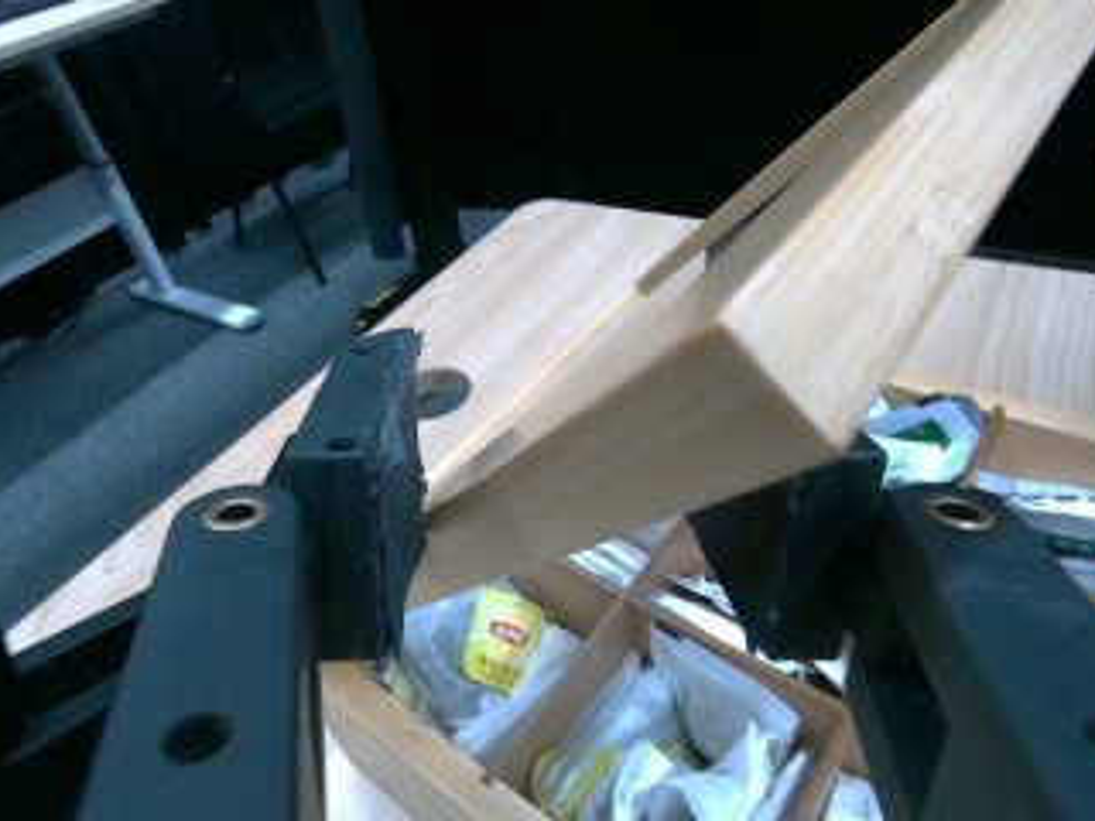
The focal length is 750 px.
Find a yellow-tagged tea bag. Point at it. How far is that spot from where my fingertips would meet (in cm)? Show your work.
Where the fingertips would meet: at (532, 378), depth: about 10.8 cm
Yellow-tagged tea bag: at (508, 624), depth: about 25.7 cm
Ahead = object depth - fingertip depth = 25.7 - 10.8 = 14.9 cm
Right of the fingertips: about -0.2 cm
Down from the fingertips: about 7.8 cm
Straight-line distance = sqrt(ahead^2 + right^2 + down^2) = sqrt(14.9^2 + (-0.2)^2 + 7.8^2) = 16.8 cm
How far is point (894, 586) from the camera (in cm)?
7.0
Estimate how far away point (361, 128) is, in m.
1.423
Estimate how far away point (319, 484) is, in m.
0.079
